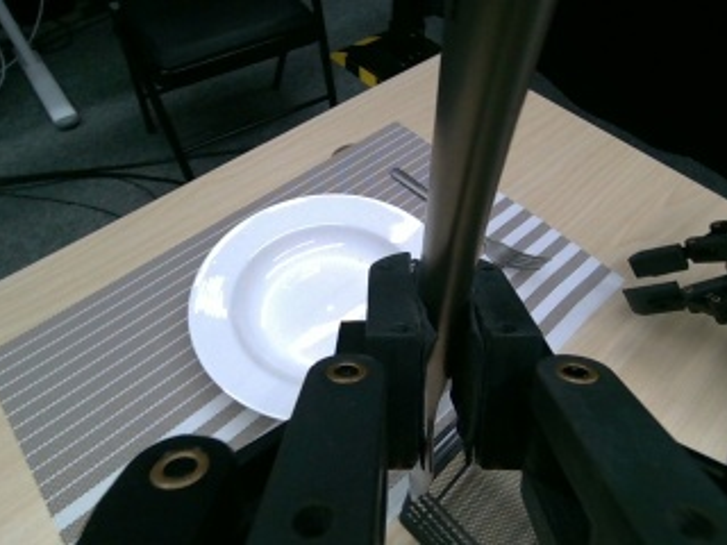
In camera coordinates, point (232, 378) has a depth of 34.7 cm.
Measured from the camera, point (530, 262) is 44.2 cm away.
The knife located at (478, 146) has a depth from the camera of 6.2 cm.
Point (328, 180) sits 51.1 cm from the camera.
